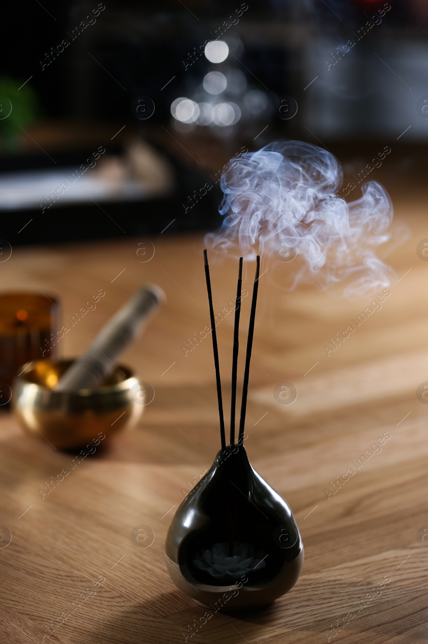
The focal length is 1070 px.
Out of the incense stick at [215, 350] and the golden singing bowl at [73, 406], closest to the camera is the incense stick.
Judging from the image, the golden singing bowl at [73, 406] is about 10.0 cm long.
